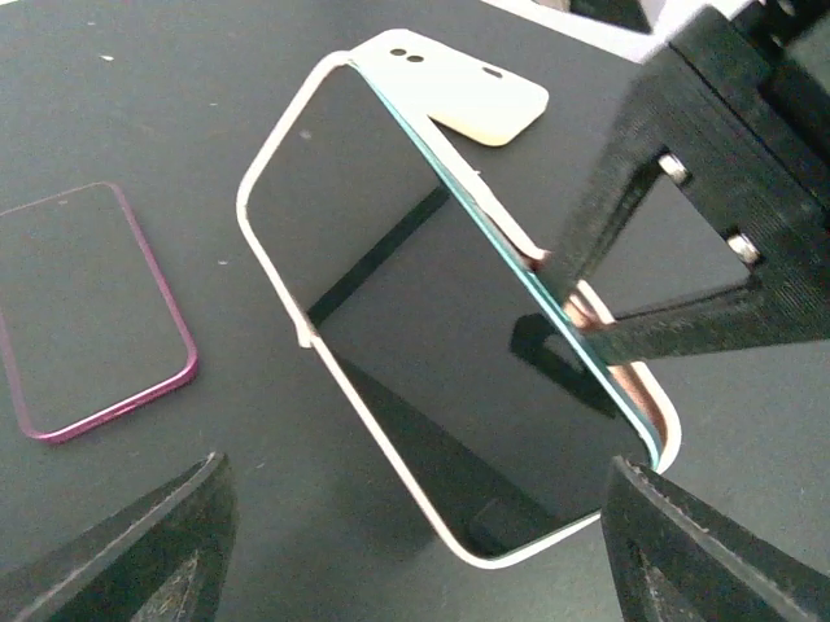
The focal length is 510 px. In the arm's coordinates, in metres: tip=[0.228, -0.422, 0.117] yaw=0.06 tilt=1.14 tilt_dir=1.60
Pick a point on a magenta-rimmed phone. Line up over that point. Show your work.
Magenta-rimmed phone: at (96, 342)
Where the gripper would land: (400, 603)
Error right in the picture ≈ -0.142 m
Error up in the picture ≈ 0.101 m
Picture right, in the arm's axes = (cos(yaw), sin(yaw)) = (cos(0.06), sin(0.06)) = (0.998, 0.060)
Picture up, in the arm's axes = (-sin(yaw), cos(yaw)) = (-0.060, 0.998)
Move = error right × picture right + error up × picture up = -0.142 × (0.998, 0.060) + 0.101 × (-0.060, 0.998) = (-0.148, 0.092) m
Target = tip + move = (0.228, -0.422) + (-0.148, 0.092) = (0.080, -0.330) m
Distance to move = √((-0.148)² + 0.092²) = 0.174 m
Lined up before moving (within 0.02 m)? 0.174 ≥ 0.02, so no
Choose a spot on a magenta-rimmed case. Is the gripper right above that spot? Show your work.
Magenta-rimmed case: at (183, 376)
Where the gripper would land: (400, 603)
Error right in the picture ≈ -0.098 m
Error up in the picture ≈ 0.086 m
Picture right, in the arm's axes = (cos(yaw), sin(yaw)) = (cos(0.06), sin(0.06)) = (0.998, 0.060)
Picture up, in the arm's axes = (-sin(yaw), cos(yaw)) = (-0.060, 0.998)
Move = error right × picture right + error up × picture up = -0.098 × (0.998, 0.060) + 0.086 × (-0.060, 0.998) = (-0.103, 0.080) m
Target = tip + move = (0.228, -0.422) + (-0.103, 0.080) = (0.125, -0.342) m
Distance to move = √((-0.103)² + 0.080²) = 0.130 m
Lined up (within 0.02 m)? 0.130 ≥ 0.02, so no
